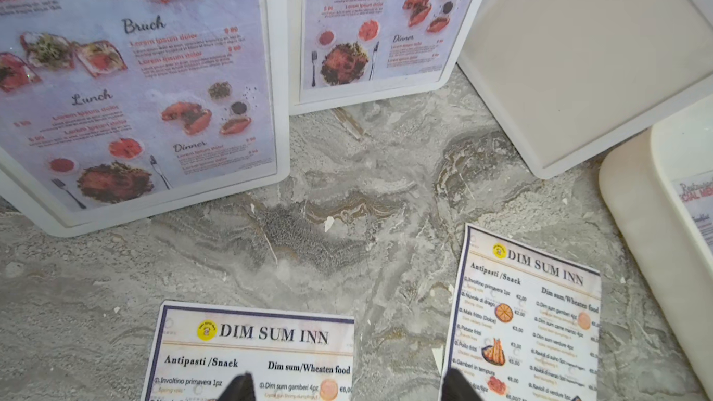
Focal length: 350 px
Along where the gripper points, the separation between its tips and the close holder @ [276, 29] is 13.3 cm.
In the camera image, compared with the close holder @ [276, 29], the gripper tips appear lower.
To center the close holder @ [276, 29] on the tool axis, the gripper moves 3.6 cm left and 7.4 cm up.
